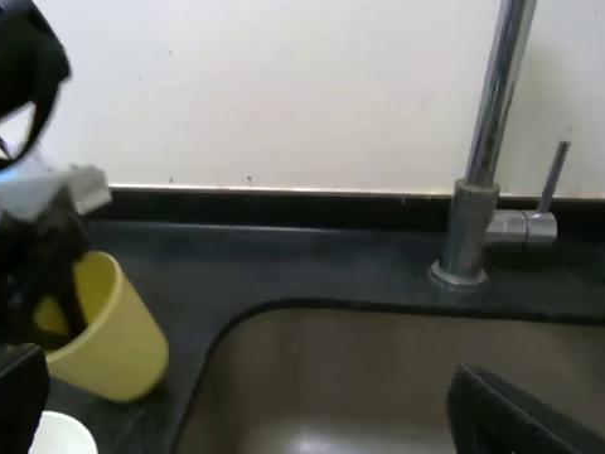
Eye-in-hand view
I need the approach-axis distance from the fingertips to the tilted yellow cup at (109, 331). 114 mm
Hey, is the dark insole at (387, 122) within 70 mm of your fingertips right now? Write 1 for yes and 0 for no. not visible
